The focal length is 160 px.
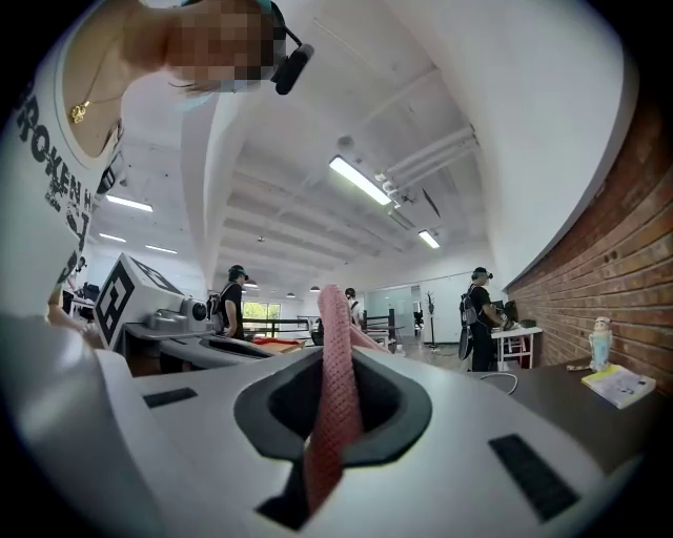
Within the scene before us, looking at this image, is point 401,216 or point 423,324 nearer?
point 401,216

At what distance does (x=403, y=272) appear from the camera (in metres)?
5.695

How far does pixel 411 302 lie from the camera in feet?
17.818

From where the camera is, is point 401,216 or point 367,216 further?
point 367,216

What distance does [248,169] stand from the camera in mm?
2274

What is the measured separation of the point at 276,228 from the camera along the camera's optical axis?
4367mm

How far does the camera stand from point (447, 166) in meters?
2.039

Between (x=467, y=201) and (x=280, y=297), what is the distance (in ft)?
20.431

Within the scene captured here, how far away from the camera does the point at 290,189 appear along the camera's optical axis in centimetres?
282.7

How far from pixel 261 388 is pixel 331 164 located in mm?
2270

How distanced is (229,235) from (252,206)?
1756 mm

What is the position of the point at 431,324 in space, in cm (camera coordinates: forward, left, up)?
(474.4, -309.7, -193.4)

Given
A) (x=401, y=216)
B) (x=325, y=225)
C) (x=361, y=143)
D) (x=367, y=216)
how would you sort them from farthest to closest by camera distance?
1. (x=325, y=225)
2. (x=367, y=216)
3. (x=401, y=216)
4. (x=361, y=143)

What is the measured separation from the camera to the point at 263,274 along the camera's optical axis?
5769 millimetres

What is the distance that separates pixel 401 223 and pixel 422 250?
113.85 inches

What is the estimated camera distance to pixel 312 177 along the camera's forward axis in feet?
8.307

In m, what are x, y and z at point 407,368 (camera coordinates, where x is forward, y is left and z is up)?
(0.066, -0.033, -0.049)
